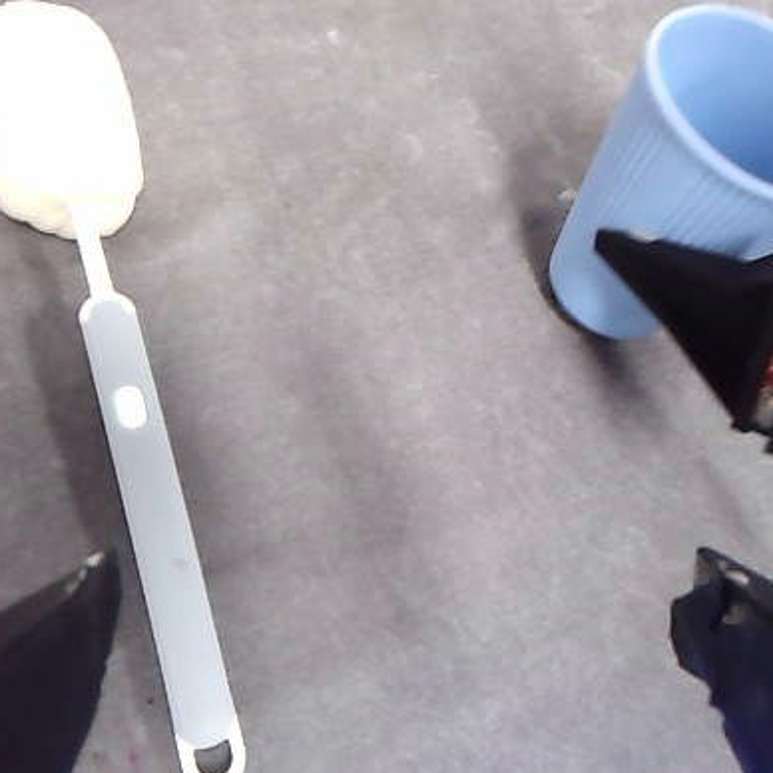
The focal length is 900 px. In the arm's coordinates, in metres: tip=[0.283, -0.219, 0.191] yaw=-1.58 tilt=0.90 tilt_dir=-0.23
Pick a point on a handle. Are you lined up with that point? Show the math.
Handle: at (202, 712)
Going straight down, the gripper lands at: (256, 758)
Error right in the picture: about -0.018 m
Error up in the picture: about 0.012 m
Picture right, in the arm's axes = (cos(yaw), sin(yaw)) = (cos(-1.58), sin(-1.58)) = (-0.009, -1.000)
Picture up, in the arm's axes = (-sin(yaw), cos(yaw)) = (1.000, -0.009)
Move = error right * picture right + error up * picture up = -0.018 * (-0.009, -1.000) + 0.012 * (1.000, -0.009) = (0.012, 0.018) m
New position = tip + move = (0.283, -0.219) + (0.012, 0.018) = (0.295, -0.201) m
Distance to move = sqrt(0.012^2 + 0.018^2) = 0.022 m
Lined up (within 0.02 m)? 0.022 >= 0.02, so no
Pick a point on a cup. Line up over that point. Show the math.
Cup: at (738, 138)
Going straight down, the gripper lands at: (256, 758)
Error right in the picture: about 0.159 m
Error up in the picture: about 0.220 m
Picture right, in the arm's axes = (cos(yaw), sin(yaw)) = (cos(-1.58), sin(-1.58)) = (-0.009, -1.000)
Picture up, in the arm's axes = (-sin(yaw), cos(yaw)) = (1.000, -0.009)
Move = error right * picture right + error up * picture up = 0.159 * (-0.009, -1.000) + 0.220 * (1.000, -0.009) = (0.219, -0.161) m
New position = tip + move = (0.283, -0.219) + (0.219, -0.161) = (0.502, -0.380) m
Distance to move = sqrt(0.219^2 + (-0.161)^2) = 0.272 m
Lined up before moving (within 0.02 m)? 0.272 >= 0.02, so no
